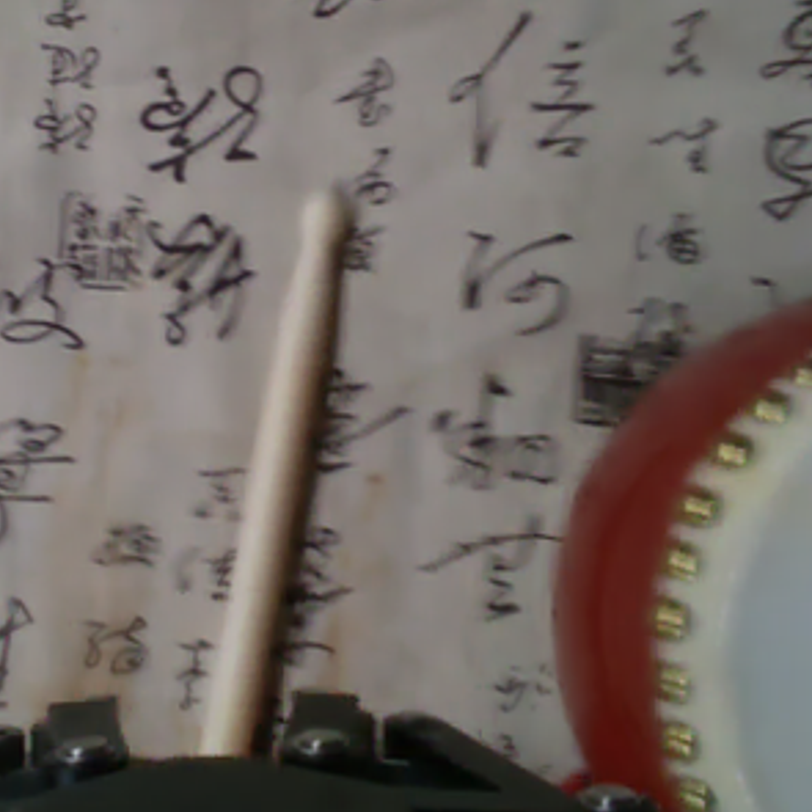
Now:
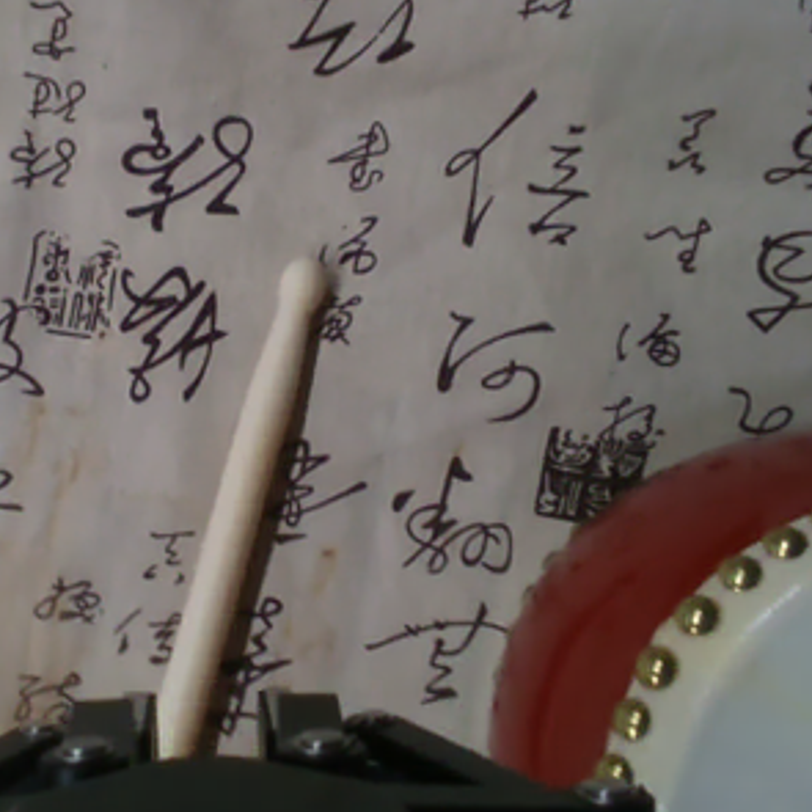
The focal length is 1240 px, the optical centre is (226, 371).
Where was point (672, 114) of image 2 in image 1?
[663, 20]
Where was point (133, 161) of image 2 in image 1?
[150, 118]
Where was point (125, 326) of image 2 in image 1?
[156, 274]
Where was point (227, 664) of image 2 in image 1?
[287, 597]
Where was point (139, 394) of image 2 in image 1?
[175, 339]
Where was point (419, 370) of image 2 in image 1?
[445, 291]
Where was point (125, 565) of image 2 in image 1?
[178, 506]
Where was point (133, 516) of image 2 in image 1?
[182, 457]
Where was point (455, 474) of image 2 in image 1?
[491, 390]
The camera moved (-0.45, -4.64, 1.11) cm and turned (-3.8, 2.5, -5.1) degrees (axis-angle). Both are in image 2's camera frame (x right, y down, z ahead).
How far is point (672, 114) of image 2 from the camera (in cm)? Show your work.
Match in image 1: (663, 20)
Lens distortion: small
Without the rotation = (663, 20) rotated by (3.8, -2.5, 5.1) degrees = (644, -26)
Parallax in y = -26 - 114 = -140 px
Pixels from centre = -26 - 371 = -397 px
Depth = (focal length * move down - pixels from centre * move ahead) / parallax = (1240 * (-4.64) - (-397) * 1.11) / (-140) = (-5753.6 - (-440.67)) / (-140) = -5312.93 / (-140) = 37.9 cm
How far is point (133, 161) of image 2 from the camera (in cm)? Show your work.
Match in image 1: (150, 118)
Lens distortion: small
Without the rotation = (150, 118) rotated by (3.8, -2.5, 5.1) degrees = (121, 22)
Parallax in y = 22 - 161 = -139 px
Pixels from centre = 22 - 371 = -349 px
Depth = (focal length * move down - pixels from centre * move ahead) / parallax = (1240 * (-4.64) - (-349) * 1.11) / (-139) = (-5753.6 - (-387.39)) / (-139) = -5366.21 / (-139) = 38.6 cm
